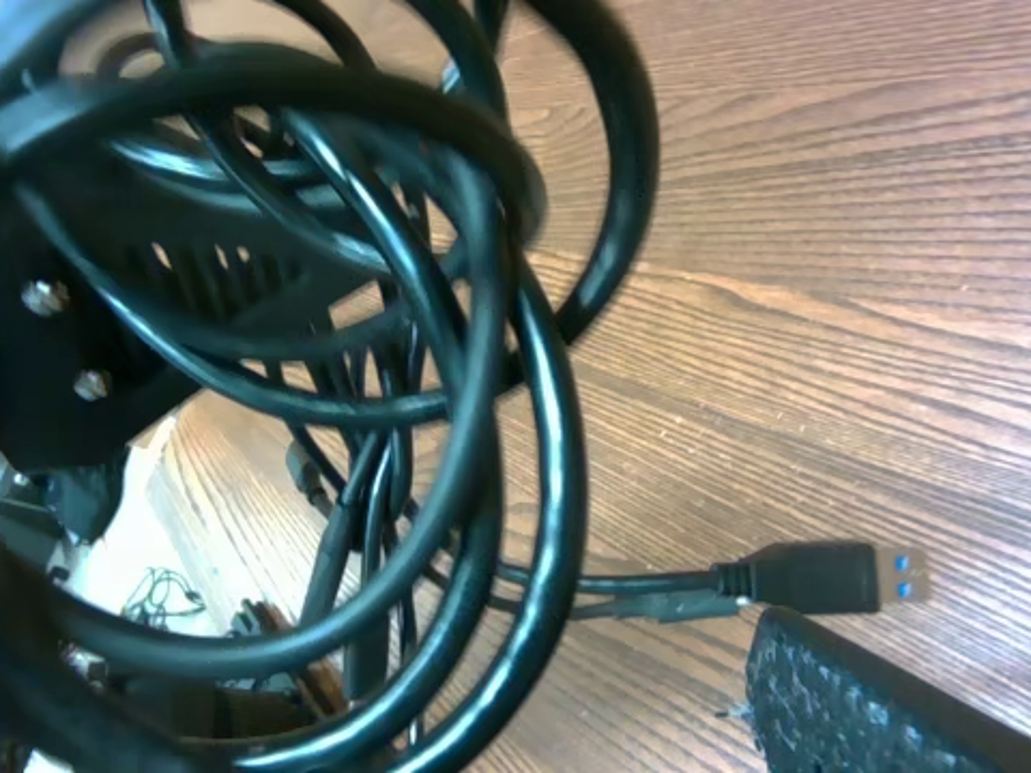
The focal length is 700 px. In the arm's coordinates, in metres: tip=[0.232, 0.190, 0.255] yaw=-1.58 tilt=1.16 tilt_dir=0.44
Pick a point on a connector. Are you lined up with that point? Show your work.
Connector: pixel (812, 589)
Spot straight below the gripper: (924, 742)
Error right in the image ~ -0.019 m
Error up in the image ~ 0.058 m
Image right, in the arm's axes = (cos(yaw), sin(yaw)) = (cos(-1.58), sin(-1.58)) = (-0.009, -1.000)
Image up, in the arm's axes = (-sin(yaw), cos(yaw)) = (1.000, -0.009)
Move = error right * image right + error up * image up = -0.019 * (-0.009, -1.000) + 0.058 * (1.000, -0.009) = (0.058, 0.018) m
Target = tip + move = (0.232, 0.190) + (0.058, 0.018) = (0.290, 0.208) m
Length of the move = sqrt(0.058**2 + 0.018**2) = 0.061 m
Lined up (within 0.02 m)? 0.061 >= 0.02, so no
